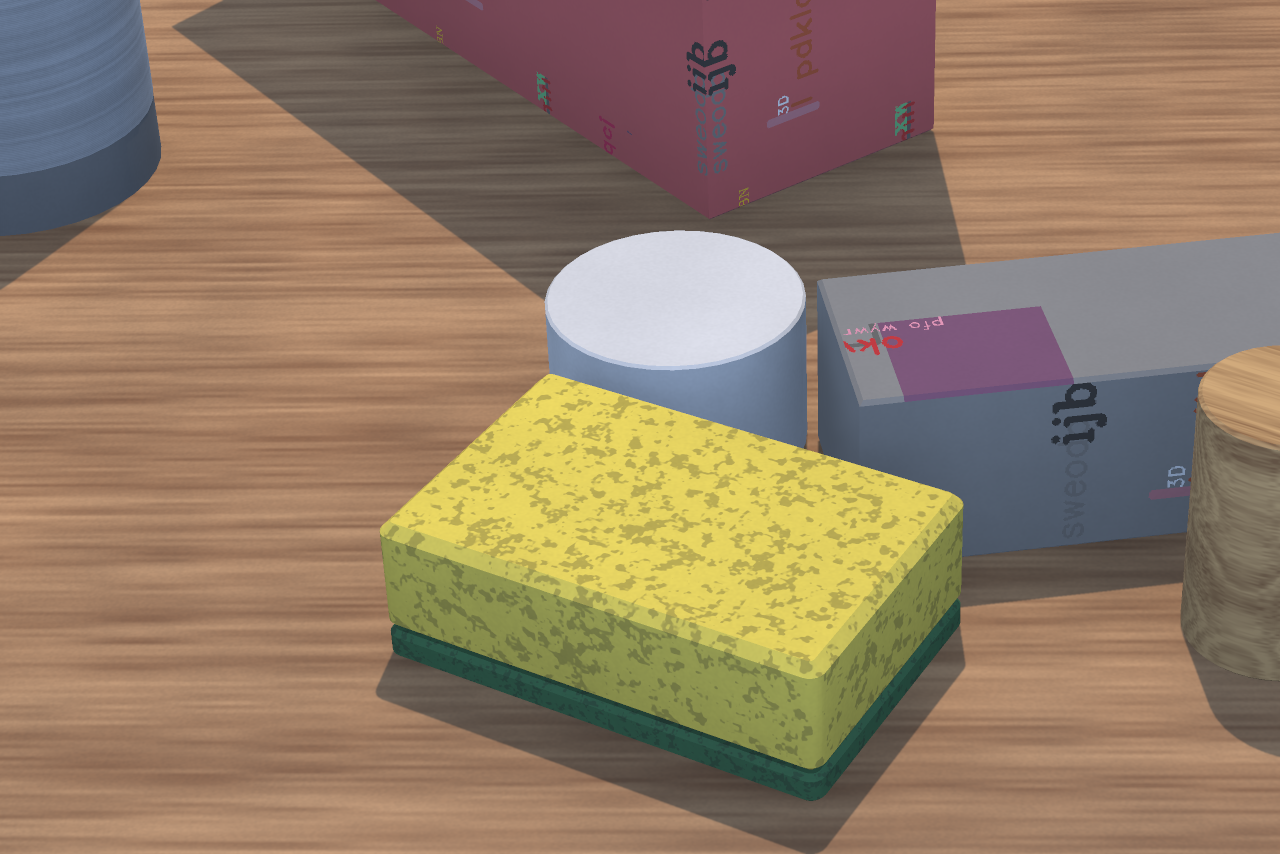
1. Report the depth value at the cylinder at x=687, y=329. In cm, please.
55.4
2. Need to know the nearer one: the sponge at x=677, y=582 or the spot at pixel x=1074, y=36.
sponge at x=677, y=582
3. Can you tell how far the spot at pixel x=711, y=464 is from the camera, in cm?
52.3
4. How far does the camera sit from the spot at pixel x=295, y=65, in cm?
71.9
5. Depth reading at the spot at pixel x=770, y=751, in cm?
48.9
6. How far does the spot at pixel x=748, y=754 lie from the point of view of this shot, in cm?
49.4
